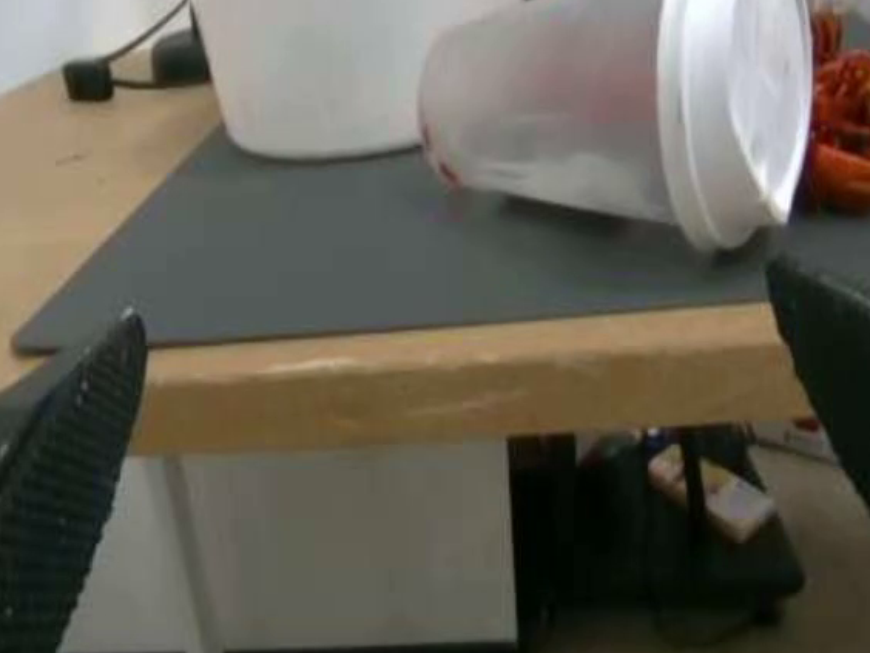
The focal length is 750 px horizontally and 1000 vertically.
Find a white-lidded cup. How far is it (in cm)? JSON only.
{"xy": [620, 88], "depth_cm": 25.5}
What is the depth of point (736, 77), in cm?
23.6
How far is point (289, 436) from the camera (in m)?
0.258
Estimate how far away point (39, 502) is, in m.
0.086
